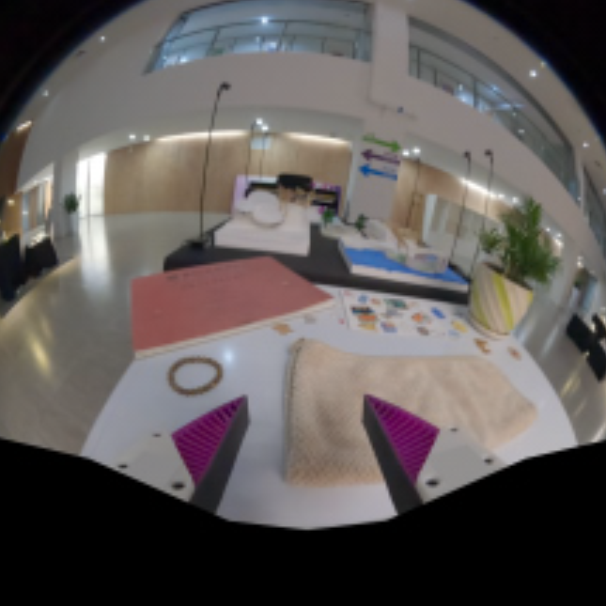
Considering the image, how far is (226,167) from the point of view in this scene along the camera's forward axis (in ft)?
15.774

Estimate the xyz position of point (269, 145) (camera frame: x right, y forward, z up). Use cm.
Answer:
(-75.8, 458.4, 347.2)

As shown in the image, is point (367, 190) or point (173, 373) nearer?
point (173, 373)

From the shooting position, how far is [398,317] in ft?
1.607

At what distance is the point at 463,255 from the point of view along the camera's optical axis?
5.134 m

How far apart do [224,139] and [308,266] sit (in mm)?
5485

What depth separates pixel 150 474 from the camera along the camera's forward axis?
5.7 cm

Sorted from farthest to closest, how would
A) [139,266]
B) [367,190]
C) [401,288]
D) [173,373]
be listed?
[367,190] > [139,266] > [401,288] > [173,373]

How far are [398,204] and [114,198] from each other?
24.779 feet

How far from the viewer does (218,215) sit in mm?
5138

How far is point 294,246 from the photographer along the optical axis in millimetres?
837

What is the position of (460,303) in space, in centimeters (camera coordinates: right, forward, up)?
(54.0, 72.1, 0.2)

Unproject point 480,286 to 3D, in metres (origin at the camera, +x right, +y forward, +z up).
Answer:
(0.405, 0.455, 0.040)

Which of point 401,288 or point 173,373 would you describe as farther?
point 401,288

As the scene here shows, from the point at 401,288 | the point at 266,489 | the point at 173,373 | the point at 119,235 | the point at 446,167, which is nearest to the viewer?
the point at 266,489

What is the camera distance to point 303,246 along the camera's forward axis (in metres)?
0.839

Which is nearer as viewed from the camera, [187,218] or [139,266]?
[139,266]

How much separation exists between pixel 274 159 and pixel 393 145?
2.892 meters

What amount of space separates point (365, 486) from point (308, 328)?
27.1cm

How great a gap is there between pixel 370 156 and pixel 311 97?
3.997 ft

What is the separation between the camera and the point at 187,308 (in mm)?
400

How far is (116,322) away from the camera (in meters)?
1.569

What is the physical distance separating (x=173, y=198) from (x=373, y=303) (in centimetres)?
620.6
